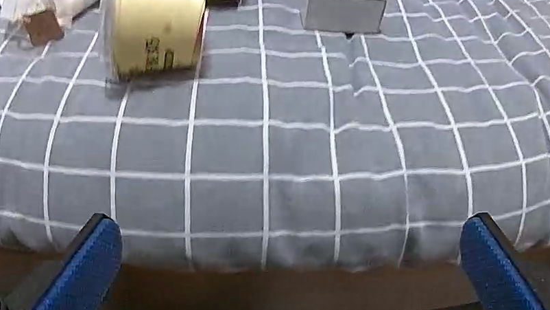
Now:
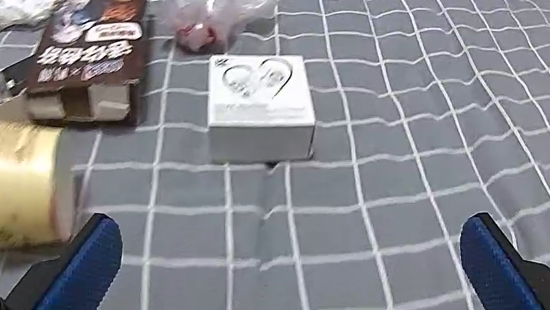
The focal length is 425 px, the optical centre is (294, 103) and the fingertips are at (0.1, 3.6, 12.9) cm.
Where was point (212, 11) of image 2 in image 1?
out of view
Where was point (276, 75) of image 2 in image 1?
out of view
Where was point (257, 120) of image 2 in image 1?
out of view
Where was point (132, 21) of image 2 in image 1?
out of view
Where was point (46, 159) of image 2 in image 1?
out of view
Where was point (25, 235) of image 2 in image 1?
[169, 53]
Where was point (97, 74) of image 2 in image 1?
out of view
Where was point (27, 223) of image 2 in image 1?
[177, 37]
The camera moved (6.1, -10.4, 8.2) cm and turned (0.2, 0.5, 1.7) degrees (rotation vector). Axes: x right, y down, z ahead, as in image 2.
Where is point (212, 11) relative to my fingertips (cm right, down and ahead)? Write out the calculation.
In image 1: out of view, so can't triangulate
Depth by eye: about 34.6 cm
Right of the camera: about -6.9 cm
Down from the camera: about -7.7 cm
Offset = (right, down, depth) - fingertips = (-6.9, -7.7, 34.6) - (0.1, 3.6, 12.9) = (-7.0, -11.3, 21.7) cm
Between the fingers? no
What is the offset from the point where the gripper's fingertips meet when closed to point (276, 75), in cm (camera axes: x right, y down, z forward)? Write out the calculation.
In image 1: out of view, so can't triangulate
Depth by eye: about 30.2 cm
Right of the camera = (x - centre x) * depth / focal length = (276 - 294) * 30.2 / 425 = -1.3 cm
Down from the camera = (y - centre y) * depth / focal length = (75 - 103) * 30.2 / 425 = -2.0 cm
Offset = (right, down, depth) - fingertips = (-1.3, -2.0, 30.2) - (0.1, 3.6, 12.9) = (-1.4, -5.6, 17.3) cm
Between the fingers? no
